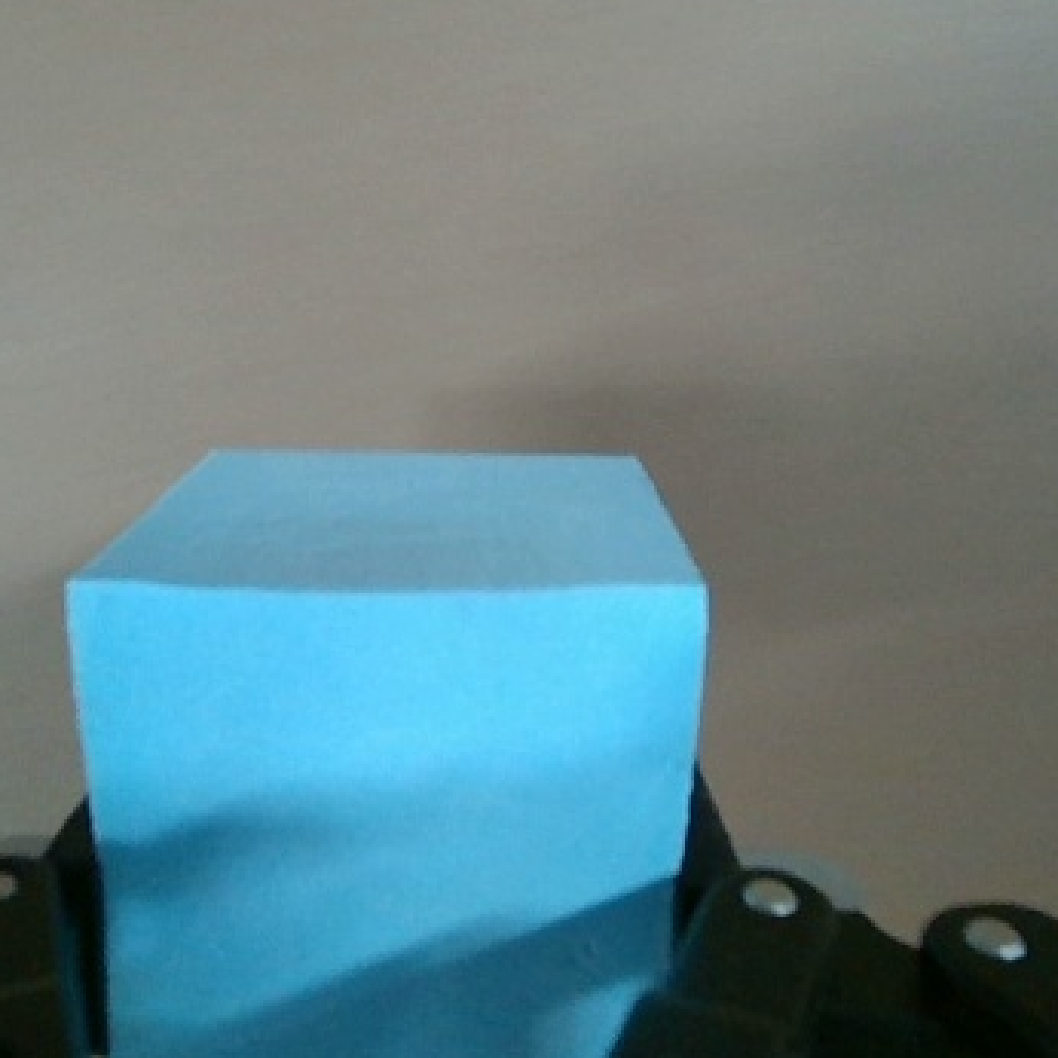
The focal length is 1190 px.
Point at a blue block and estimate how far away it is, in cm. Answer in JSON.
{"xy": [392, 686], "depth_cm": 10.9}
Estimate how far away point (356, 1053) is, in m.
0.116
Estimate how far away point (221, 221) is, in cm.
24.4
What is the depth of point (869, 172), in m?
0.248
